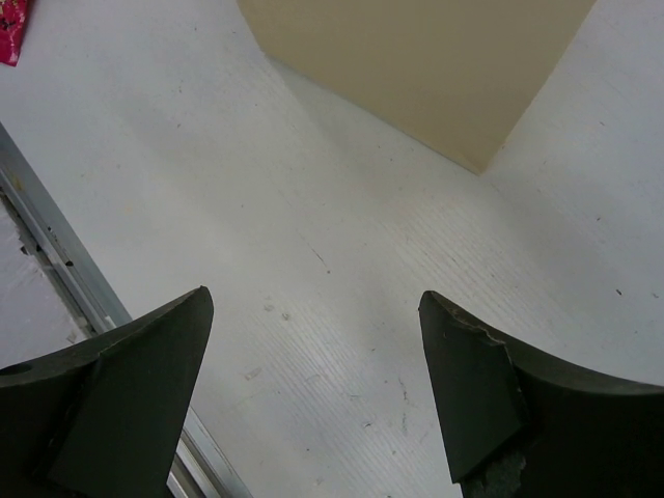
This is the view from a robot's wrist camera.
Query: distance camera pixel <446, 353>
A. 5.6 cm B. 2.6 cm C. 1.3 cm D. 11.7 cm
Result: D
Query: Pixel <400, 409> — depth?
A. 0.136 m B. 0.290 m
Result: B
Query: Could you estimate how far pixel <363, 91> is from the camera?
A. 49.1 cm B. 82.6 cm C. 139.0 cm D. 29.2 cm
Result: D
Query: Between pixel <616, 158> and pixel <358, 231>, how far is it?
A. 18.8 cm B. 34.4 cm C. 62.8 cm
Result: A
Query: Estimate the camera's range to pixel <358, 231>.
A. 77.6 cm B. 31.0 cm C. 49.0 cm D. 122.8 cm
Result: B
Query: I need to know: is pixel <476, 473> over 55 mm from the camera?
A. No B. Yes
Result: B
